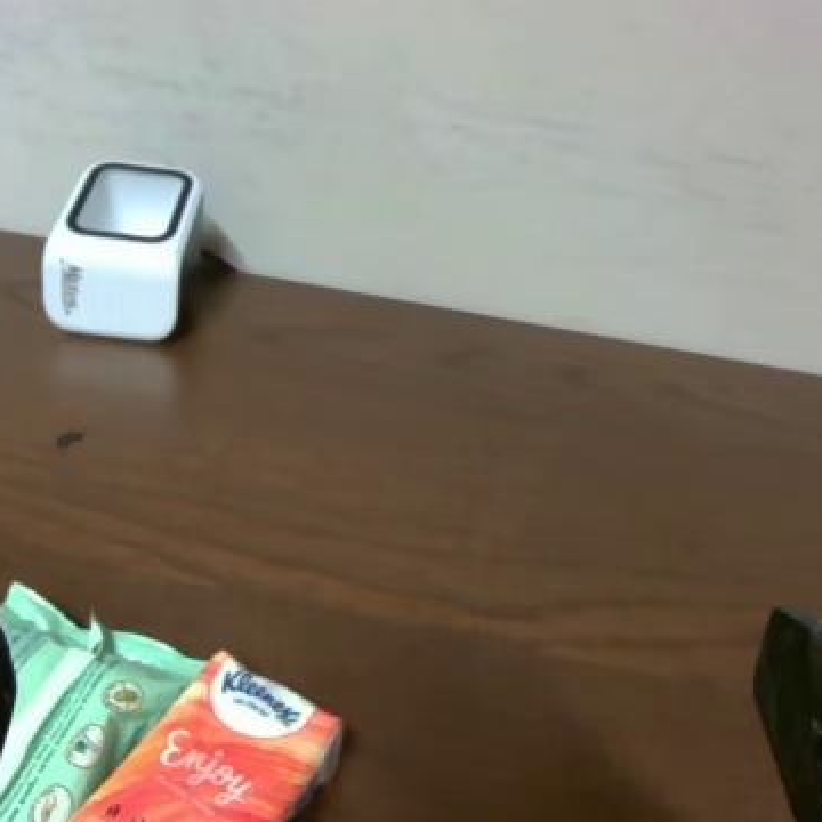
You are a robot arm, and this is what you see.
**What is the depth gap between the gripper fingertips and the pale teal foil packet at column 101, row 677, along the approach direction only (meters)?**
0.108 m

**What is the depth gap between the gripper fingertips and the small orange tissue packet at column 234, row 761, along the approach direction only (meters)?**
0.082 m

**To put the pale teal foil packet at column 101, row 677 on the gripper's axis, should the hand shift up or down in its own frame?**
Down

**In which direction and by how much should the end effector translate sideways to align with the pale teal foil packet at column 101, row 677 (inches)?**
3.5 in left

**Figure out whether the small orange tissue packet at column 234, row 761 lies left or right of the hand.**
Left

